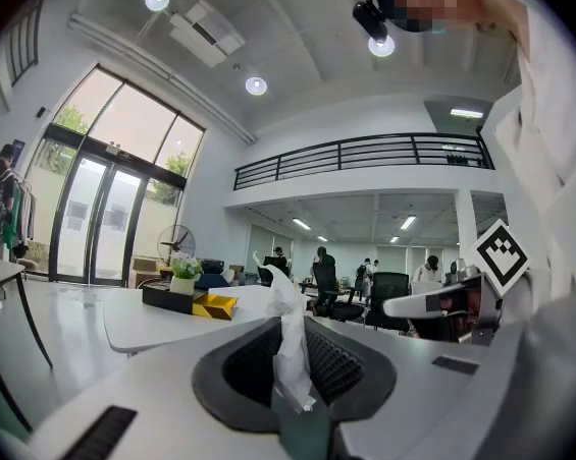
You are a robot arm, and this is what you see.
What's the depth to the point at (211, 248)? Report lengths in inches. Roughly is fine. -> It's roughly 153 inches from the lens.
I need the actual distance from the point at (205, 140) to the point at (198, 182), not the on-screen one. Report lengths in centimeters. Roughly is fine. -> My estimate is 129 centimeters.
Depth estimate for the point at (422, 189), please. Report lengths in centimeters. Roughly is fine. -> Approximately 205 centimeters.
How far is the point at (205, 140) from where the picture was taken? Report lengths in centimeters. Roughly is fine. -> Somewhere near 372 centimeters.
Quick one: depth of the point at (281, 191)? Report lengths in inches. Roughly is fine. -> Somewhere near 131 inches.
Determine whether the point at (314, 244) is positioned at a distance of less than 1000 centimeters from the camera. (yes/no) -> Yes
